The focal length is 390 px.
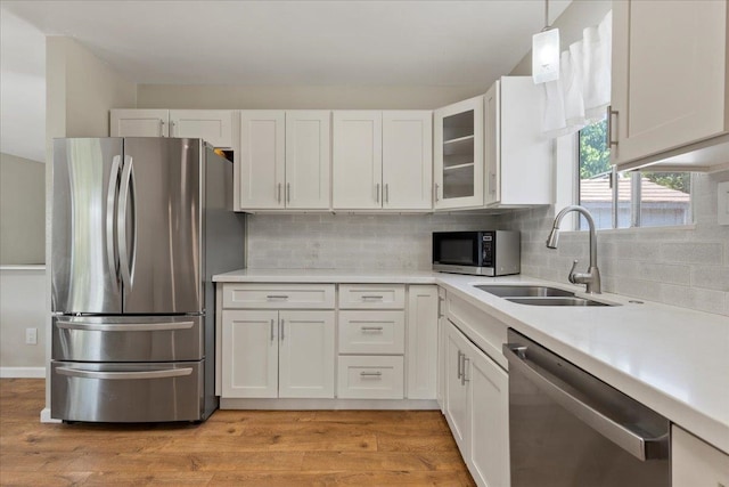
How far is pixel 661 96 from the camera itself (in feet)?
3.28

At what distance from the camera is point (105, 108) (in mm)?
2891

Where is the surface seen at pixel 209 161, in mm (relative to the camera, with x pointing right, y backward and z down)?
(-988, -2486, -521)

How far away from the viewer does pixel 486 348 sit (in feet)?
5.12

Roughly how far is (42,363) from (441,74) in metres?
4.08

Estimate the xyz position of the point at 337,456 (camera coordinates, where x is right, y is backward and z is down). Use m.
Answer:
(-0.14, -2.08, 1.13)

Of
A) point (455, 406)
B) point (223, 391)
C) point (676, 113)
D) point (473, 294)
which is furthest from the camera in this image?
point (223, 391)

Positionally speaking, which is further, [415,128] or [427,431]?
[415,128]

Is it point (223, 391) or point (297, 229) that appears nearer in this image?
point (223, 391)

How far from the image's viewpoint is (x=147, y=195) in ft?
7.66

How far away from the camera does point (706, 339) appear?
94 centimetres

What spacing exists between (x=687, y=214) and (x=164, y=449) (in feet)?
8.85

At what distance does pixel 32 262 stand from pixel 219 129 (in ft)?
15.3

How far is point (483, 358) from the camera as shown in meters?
1.59

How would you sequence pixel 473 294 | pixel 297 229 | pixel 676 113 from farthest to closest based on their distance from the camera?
pixel 297 229 → pixel 473 294 → pixel 676 113

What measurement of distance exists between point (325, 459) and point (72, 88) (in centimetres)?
278

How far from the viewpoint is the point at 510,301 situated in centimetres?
162

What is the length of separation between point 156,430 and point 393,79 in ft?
9.65

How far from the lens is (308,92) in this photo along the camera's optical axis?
127 inches

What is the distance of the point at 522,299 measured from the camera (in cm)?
175

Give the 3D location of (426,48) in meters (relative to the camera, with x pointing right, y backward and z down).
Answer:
(0.42, -2.63, -1.31)

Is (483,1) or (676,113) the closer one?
(676,113)

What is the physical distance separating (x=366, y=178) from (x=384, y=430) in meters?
1.72
